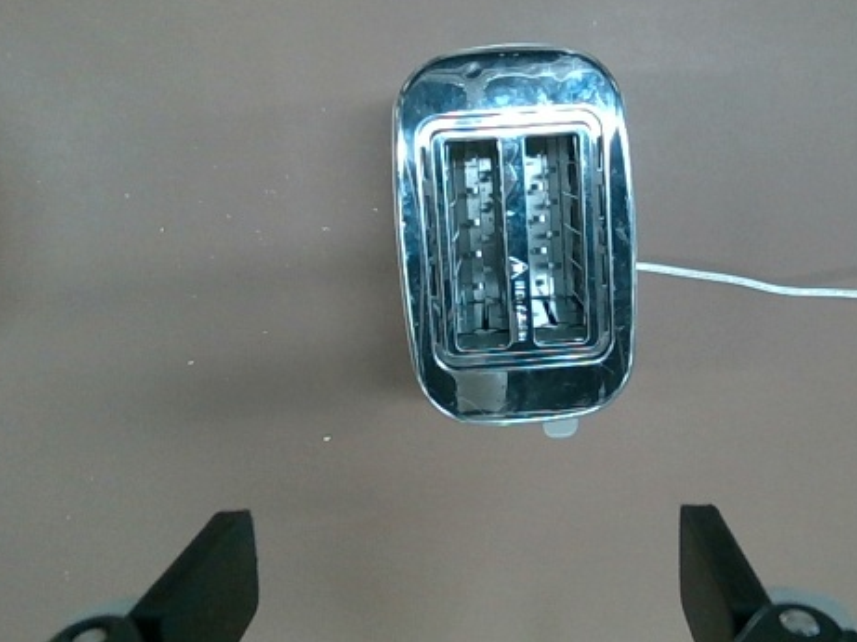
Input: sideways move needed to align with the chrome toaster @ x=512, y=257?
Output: right: 12mm
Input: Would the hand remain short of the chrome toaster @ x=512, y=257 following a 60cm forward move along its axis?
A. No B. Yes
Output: A. No
